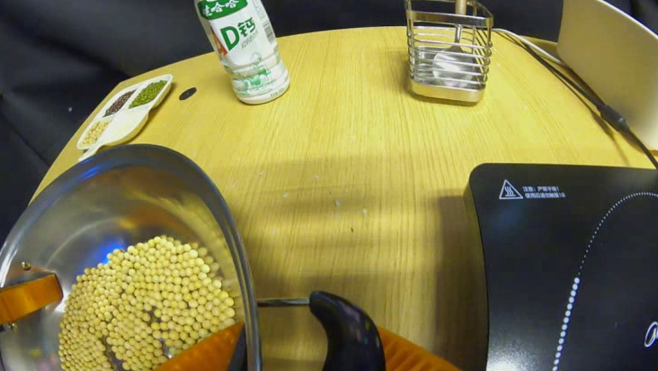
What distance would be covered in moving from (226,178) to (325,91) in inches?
6.09

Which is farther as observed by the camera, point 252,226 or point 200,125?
point 200,125

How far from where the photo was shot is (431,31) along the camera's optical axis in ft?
1.25

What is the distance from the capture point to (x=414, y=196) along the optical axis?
202 millimetres

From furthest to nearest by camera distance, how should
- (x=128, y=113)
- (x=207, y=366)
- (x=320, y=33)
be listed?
(x=320, y=33), (x=128, y=113), (x=207, y=366)

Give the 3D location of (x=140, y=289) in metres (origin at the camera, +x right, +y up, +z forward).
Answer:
(-0.140, -0.088, 0.170)

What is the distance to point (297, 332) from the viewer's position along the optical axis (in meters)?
0.15

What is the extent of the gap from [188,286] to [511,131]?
30.7 centimetres

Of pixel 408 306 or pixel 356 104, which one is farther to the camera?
pixel 356 104

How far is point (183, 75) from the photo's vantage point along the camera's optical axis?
0.43 metres

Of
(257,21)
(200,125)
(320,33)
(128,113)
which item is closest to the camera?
(257,21)

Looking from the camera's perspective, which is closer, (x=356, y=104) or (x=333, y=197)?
(x=333, y=197)

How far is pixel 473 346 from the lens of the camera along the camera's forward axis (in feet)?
0.41

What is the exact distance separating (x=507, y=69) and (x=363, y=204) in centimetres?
29.9

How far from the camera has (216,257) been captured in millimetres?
176

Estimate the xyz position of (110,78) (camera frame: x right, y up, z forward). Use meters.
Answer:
(-0.541, 0.322, 0.527)

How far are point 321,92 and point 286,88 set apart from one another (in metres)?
0.04

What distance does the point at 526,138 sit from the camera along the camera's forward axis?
8.65 inches

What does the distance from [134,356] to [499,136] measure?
356 millimetres

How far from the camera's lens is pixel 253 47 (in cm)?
25.3

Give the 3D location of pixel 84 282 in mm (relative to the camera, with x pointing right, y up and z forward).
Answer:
(-218, -97, 174)

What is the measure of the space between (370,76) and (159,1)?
0.50 m

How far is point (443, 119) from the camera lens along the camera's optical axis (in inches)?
9.82
